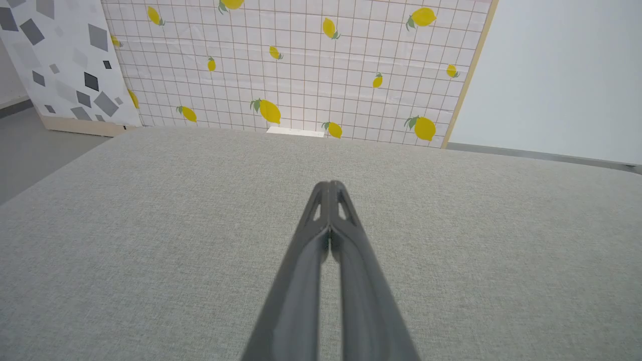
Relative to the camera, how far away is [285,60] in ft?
2.599

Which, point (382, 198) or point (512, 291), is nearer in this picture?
point (512, 291)

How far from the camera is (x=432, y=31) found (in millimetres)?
700

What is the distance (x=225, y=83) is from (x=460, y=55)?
0.755 m

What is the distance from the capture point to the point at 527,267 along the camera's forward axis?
216mm

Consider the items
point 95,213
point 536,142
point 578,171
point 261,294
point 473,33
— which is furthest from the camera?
point 536,142

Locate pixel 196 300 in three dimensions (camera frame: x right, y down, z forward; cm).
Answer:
(-9.3, 9.8, 18.5)

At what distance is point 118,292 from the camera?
0.186m

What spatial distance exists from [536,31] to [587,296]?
98.5 cm

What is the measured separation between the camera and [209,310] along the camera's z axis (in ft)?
0.590

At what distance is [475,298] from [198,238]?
0.796 ft

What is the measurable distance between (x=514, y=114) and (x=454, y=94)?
15.45 inches

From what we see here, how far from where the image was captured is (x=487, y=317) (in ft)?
0.589

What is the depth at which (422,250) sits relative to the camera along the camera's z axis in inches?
8.97

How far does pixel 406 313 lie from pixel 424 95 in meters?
0.760

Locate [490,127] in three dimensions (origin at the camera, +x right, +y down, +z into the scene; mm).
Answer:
(705, -182, 1002)

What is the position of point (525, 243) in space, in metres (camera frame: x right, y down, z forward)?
(0.206, 0.072, 0.240)

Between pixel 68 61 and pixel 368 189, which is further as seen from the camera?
pixel 68 61

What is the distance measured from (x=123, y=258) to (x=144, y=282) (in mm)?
36

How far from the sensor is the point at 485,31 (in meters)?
0.684

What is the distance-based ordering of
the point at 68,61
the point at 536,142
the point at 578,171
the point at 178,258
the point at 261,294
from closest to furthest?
the point at 261,294 → the point at 178,258 → the point at 578,171 → the point at 68,61 → the point at 536,142

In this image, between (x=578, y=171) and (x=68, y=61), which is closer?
(x=578, y=171)

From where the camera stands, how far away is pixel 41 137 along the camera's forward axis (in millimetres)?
1024
